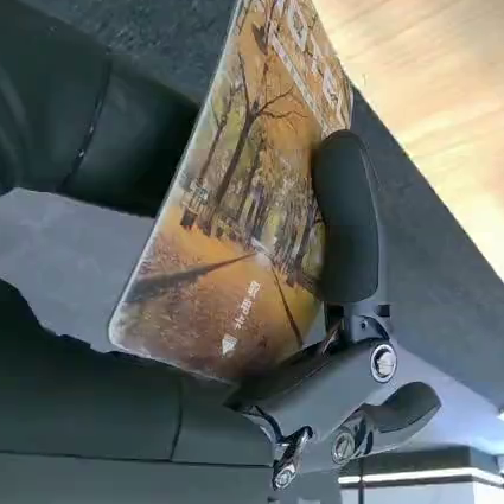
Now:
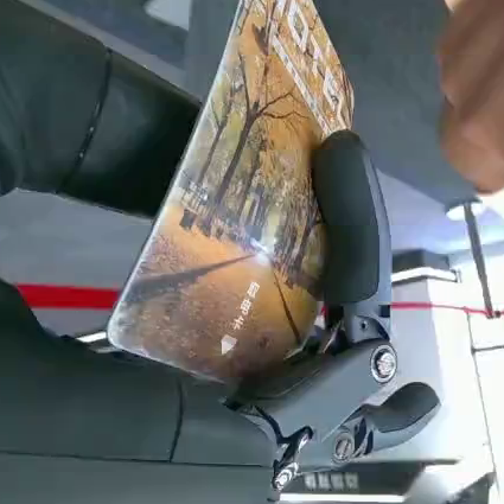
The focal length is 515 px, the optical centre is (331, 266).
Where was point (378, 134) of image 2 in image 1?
[435, 334]
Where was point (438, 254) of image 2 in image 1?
[486, 454]
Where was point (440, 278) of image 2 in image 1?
[487, 481]
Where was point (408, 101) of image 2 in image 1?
[468, 308]
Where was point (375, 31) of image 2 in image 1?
[442, 247]
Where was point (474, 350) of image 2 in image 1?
out of view
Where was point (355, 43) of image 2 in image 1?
[421, 255]
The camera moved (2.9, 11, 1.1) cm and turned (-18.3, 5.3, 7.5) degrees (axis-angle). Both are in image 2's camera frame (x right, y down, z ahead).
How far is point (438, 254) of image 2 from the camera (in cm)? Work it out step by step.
Match in image 1: (486, 454)
Lens distortion: small
Corrected for the turn = (486, 454) rotated by (18.3, -5.3, -7.5) degrees = (439, 263)
Parallax in y = 263 - 254 = 9 px, too small to triangulate
Depth ≈ 549.0 cm
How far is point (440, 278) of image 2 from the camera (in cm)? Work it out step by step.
Match in image 1: (487, 481)
Lens distortion: small
Corrected for the turn = (487, 481) rotated by (18.3, -5.3, -7.5) degrees = (441, 286)
Parallax in y = 286 - 278 = 8 px, too small to triangulate
Depth ≈ 537.5 cm
